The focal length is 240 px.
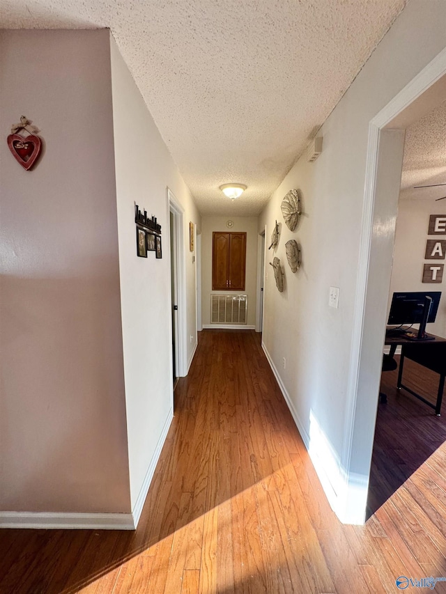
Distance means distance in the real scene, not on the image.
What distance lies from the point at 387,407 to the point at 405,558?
144cm

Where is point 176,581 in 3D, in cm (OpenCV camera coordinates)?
(-21, 126, 105)

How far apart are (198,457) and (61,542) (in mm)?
834

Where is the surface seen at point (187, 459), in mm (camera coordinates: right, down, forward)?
(-253, 1175, 1714)

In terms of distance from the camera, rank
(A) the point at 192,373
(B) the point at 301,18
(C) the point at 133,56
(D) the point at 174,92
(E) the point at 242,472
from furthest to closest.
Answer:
(A) the point at 192,373
(E) the point at 242,472
(D) the point at 174,92
(C) the point at 133,56
(B) the point at 301,18

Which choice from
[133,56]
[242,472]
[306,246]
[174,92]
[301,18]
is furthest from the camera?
[306,246]

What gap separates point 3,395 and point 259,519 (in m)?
1.49

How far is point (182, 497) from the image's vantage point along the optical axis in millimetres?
1438

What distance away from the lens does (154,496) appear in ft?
4.74

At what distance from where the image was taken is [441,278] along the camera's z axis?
369cm

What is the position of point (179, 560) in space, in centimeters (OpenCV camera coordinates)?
(-21, 125, 113)

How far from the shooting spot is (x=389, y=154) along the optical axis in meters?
1.07

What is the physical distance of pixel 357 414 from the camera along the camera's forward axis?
123 cm

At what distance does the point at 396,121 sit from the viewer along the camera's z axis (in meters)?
0.99

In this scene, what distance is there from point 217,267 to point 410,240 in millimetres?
3300

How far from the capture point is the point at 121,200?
112cm

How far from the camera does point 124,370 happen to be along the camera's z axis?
46.0 inches

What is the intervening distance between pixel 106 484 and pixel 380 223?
1.88m

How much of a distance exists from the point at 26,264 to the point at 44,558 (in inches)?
55.0

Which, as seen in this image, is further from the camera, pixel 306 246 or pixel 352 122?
pixel 306 246

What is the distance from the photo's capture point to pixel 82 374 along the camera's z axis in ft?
3.81

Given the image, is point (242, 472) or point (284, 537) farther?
point (242, 472)
